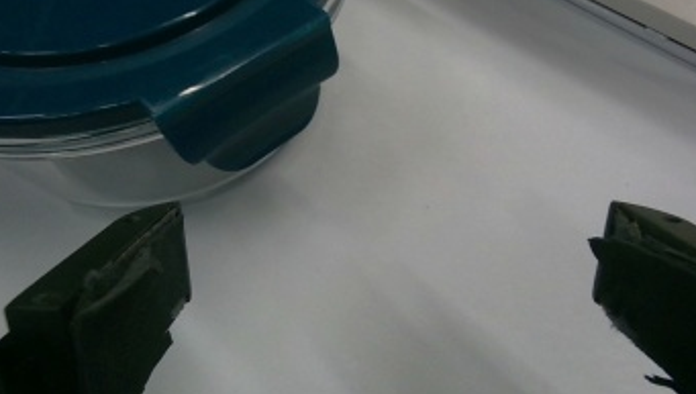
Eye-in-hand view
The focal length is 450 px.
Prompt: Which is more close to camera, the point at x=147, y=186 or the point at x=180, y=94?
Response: The point at x=180, y=94

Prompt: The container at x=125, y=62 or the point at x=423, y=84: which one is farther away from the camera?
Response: The point at x=423, y=84

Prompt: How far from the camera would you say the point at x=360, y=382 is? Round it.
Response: Approximately 13 centimeters

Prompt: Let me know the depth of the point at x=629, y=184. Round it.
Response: Approximately 17 centimeters

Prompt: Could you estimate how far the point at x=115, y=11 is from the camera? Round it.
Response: Approximately 11 centimeters

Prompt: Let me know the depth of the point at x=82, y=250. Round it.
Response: Approximately 7 centimeters

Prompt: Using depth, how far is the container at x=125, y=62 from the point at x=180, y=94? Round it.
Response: Approximately 2 centimeters

